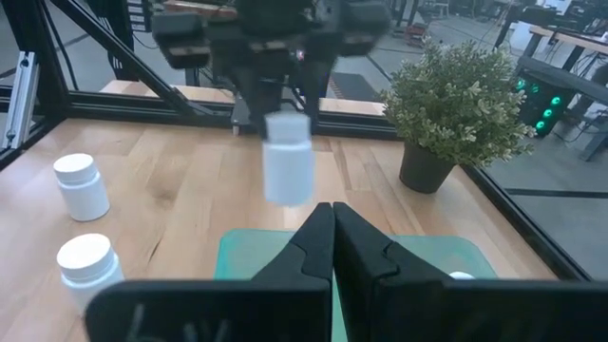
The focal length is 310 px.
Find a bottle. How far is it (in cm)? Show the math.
Pixel: (79, 177)
Opposite edges: (71, 155), (92, 220)
Span in pixels = sqrt((92 - 71)^2 + (220 - 155)^2) = 68 px
Real span: about 7.7 cm
Distance from the camera = focal length * real span / span in pixels = 310 * 7.7 / 68 = 35.1 cm
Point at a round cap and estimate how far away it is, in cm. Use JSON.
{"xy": [85, 256], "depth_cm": 24.0}
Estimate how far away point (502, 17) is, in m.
3.921
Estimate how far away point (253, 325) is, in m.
0.036
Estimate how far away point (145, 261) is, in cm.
32.3
